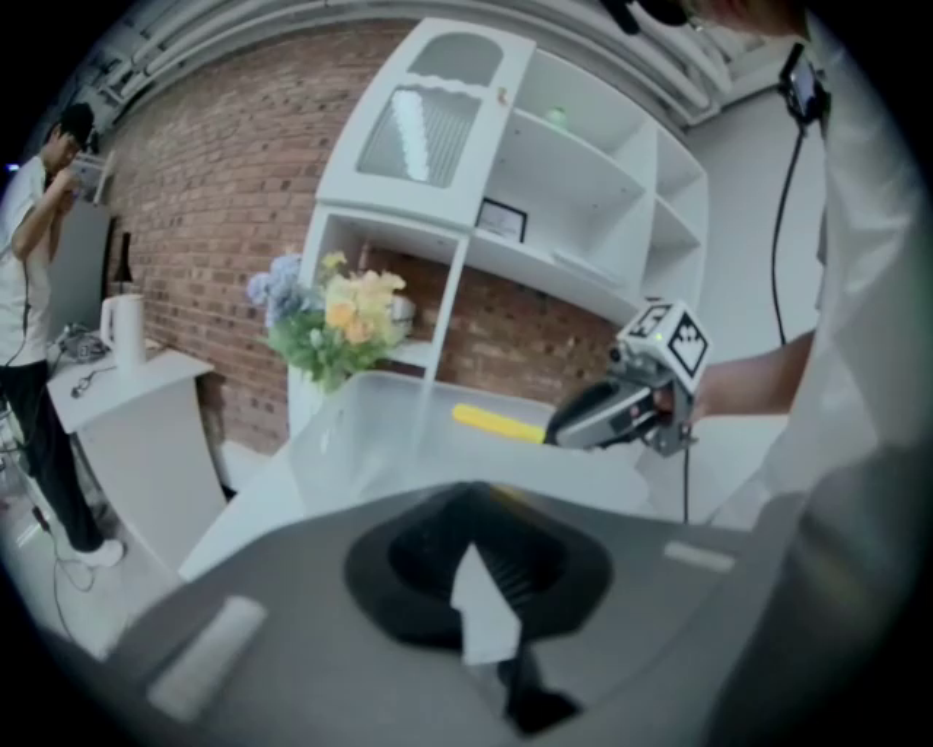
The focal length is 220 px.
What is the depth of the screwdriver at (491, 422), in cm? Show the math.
True span ~ 9.8 cm
Edge pixels: (452, 410), (544, 438)
Apparent span = sqrt((544 - 452)**2 + (438 - 410)**2) = 96 px
Distance = focal length * true span / apparent span = 220 * 9.8 / 96 = 22.5 cm
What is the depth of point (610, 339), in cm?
80.1
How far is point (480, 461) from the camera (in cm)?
41.3
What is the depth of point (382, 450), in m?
0.376
